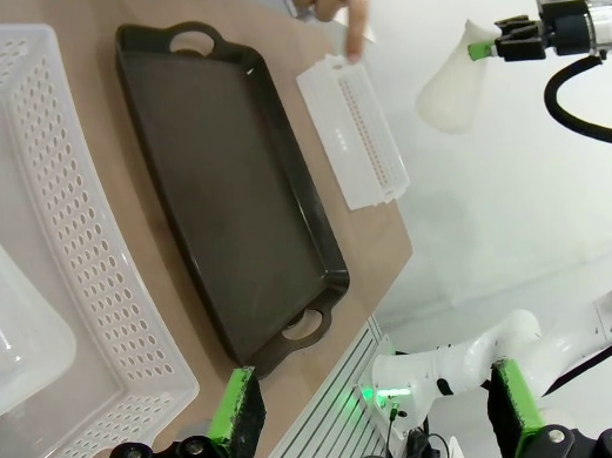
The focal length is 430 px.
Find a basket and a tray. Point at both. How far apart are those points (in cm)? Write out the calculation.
Basket: pixel (347, 114), depth ≈ 71.3 cm
Tray: pixel (253, 234), depth ≈ 49.9 cm
Difference in the image plane ≈ 23.8 cm
Depth difference = 71.3 − 49.9 = 21.4 cm
Total distance = √(difference in the image plane² + depth difference²) = √(23.8² + 21.4²) = 32.0 cm
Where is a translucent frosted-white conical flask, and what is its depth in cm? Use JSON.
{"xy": [449, 99], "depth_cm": 59.0}
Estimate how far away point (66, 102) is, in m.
0.227
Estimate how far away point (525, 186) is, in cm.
159.4
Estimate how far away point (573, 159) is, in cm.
149.9
